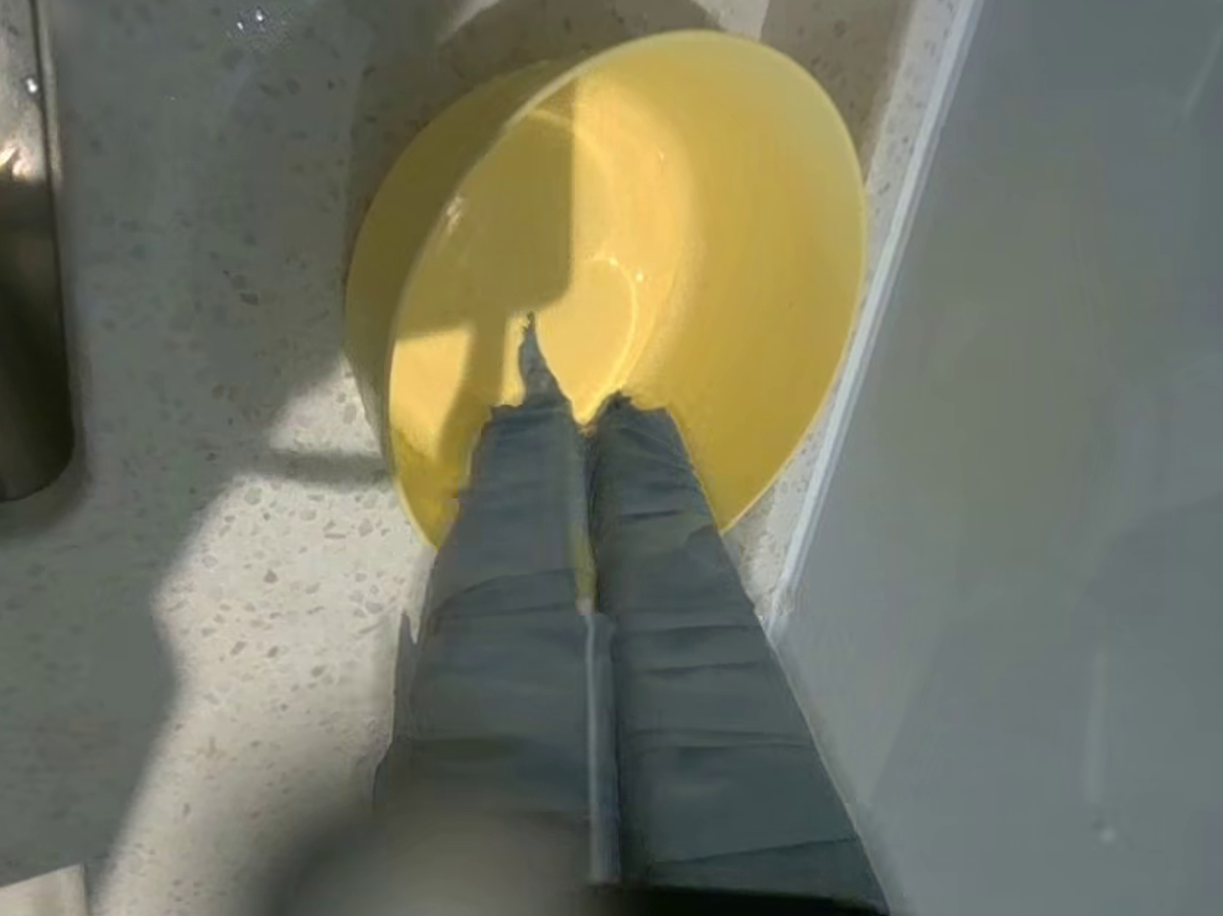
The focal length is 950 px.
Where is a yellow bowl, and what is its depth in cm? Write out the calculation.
Position in the image: (628, 198)
Endpoints: (348, 297), (861, 271)
Size in pixels = √((861 - 348)² + (297 - 271)²) = 514 px
True size ≈ 11.7 cm
Distance from the camera = focal length × true size / size in pixels = 950 × 11.7 / 514 = 21.6 cm
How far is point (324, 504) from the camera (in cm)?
23.6
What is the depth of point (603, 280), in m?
0.24
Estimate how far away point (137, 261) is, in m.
0.19
